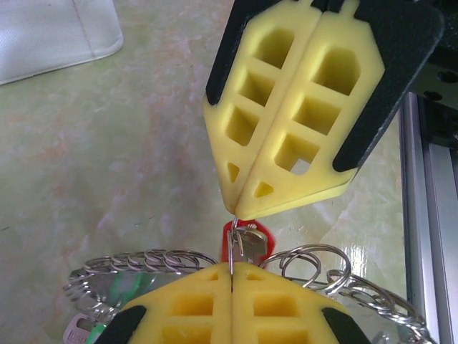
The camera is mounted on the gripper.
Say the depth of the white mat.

319 mm

